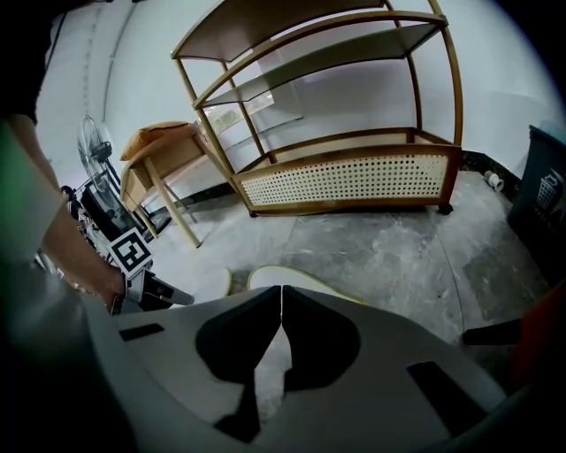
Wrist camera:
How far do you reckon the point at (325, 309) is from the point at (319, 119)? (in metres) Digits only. 0.627
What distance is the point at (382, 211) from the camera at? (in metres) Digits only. 0.345
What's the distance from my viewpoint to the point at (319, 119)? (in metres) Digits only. 0.462
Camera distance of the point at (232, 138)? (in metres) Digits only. 0.621
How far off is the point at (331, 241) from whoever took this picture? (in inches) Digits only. 13.3
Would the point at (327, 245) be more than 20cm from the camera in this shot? Yes
